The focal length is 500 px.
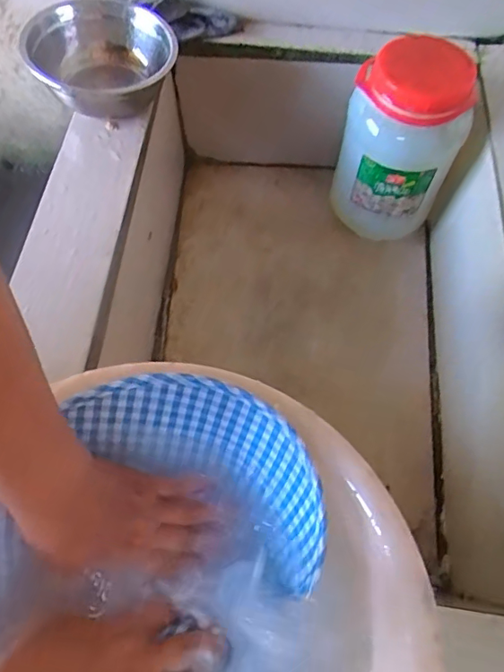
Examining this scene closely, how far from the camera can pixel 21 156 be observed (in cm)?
108.5

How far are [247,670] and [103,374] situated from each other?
23.2 cm

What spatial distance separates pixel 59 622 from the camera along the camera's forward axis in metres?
0.351

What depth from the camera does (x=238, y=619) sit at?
354 millimetres

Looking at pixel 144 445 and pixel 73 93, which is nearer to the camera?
pixel 144 445

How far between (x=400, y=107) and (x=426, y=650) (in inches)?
25.54

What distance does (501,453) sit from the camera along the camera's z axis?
2.250ft

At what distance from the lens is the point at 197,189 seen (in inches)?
37.91

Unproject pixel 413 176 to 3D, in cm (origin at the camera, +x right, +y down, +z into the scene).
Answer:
(23.9, -23.5, 74.1)

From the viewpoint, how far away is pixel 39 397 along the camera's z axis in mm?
304

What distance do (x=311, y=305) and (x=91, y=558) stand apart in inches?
22.32

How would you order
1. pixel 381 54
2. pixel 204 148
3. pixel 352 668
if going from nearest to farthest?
pixel 352 668 < pixel 381 54 < pixel 204 148

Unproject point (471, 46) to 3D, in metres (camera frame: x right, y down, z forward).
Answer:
(0.369, -0.488, 0.844)

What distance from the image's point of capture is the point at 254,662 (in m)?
0.342

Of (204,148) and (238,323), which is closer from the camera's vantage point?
(238,323)

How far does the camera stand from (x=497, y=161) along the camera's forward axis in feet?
2.217

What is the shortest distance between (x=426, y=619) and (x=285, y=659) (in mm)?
97

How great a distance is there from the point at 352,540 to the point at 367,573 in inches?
0.91

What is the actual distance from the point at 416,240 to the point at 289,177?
0.269 meters

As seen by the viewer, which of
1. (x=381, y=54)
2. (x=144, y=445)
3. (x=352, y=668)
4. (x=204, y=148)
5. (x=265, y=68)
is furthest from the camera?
(x=204, y=148)

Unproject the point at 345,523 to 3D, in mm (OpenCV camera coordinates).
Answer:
(68, 136, 363)

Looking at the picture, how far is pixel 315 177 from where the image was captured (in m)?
0.956

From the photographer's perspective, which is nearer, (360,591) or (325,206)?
(360,591)
